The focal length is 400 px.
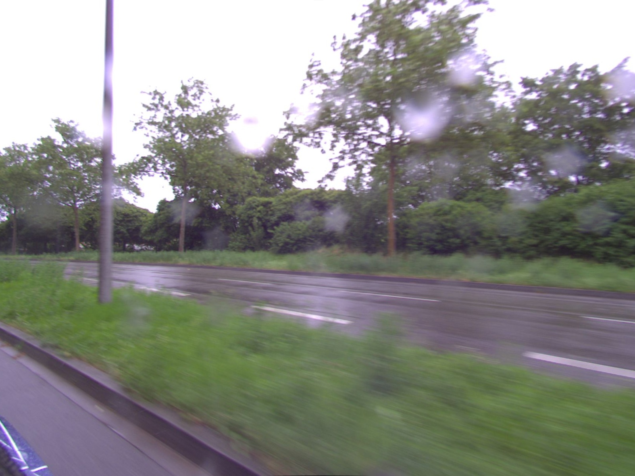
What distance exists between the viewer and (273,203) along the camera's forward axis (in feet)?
112

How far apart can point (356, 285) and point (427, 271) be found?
2.88m

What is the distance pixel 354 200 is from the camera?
79.1ft

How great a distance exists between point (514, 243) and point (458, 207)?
3724 mm

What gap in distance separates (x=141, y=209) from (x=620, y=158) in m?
48.8

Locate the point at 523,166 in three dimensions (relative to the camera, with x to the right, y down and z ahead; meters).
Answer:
(14.29, -4.82, 27.27)

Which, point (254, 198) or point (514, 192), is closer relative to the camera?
point (514, 192)

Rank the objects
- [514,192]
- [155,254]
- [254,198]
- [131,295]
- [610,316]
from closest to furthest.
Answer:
[131,295] < [610,316] < [514,192] < [254,198] < [155,254]

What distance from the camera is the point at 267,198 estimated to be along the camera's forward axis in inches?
1407

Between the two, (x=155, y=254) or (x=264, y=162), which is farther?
(x=155, y=254)

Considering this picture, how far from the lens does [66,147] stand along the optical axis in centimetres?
3608

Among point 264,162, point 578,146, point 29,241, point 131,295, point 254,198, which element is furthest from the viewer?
point 29,241

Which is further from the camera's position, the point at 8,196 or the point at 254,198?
the point at 8,196

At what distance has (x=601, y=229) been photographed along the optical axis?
16846 mm

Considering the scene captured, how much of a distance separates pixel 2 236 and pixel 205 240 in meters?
38.2

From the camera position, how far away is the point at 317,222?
29.2 meters

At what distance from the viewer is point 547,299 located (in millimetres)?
10409

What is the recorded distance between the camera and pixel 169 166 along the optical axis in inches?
1099

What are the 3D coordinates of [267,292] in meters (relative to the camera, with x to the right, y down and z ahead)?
(-1.43, 1.53, 11.48)

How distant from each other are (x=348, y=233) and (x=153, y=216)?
84.3 ft

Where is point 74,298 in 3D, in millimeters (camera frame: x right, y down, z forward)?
(-5126, 1240, 8402)

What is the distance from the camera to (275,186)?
4288cm

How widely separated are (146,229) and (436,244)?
33.1m
